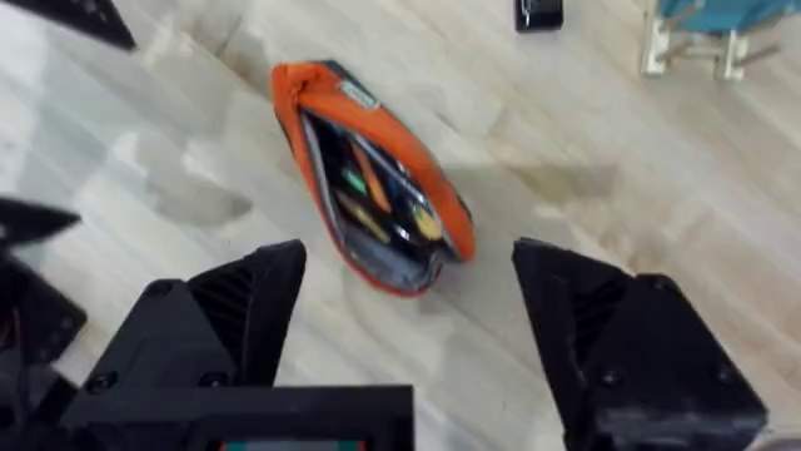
Physically, the bag located at (393, 211) is about 21.5 cm in length.
The estimated width of the bag located at (393, 211) is 9.9 cm.
